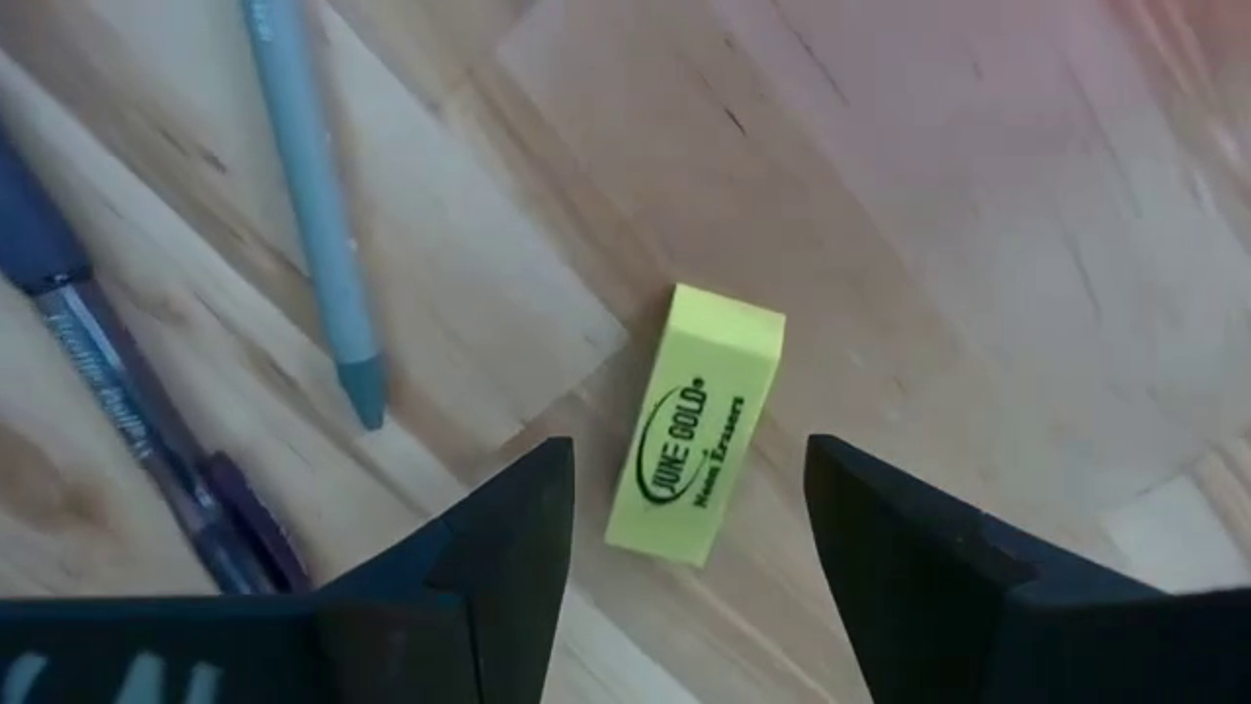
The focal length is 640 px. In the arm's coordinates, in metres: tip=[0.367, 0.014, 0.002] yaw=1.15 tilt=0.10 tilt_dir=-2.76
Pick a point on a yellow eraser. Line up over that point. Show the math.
Yellow eraser: pixel (718, 354)
Going straight down, the gripper lands at: (698, 453)
Offset right in the image ≈ 0.003 m
Offset up in the image ≈ 0.019 m
Image right, in the arm's axes = (cos(yaw), sin(yaw)) = (cos(1.15), sin(1.15)) = (0.408, 0.913)
Image up, in the arm's axes = (-sin(yaw), cos(yaw)) = (-0.913, 0.408)
Move = offset right * image right + offset up * image up = 0.003 * (0.408, 0.913) + 0.019 * (-0.913, 0.408) = (-0.016, 0.010) m
Target = tip + move = (0.367, 0.014) + (-0.016, 0.010) = (0.351, 0.024) m
Distance to move = sqrt((-0.016)^2 + 0.010^2) = 0.019 m
Lined up before moving (within 0.02 m)? 0.019 < 0.02, so yes
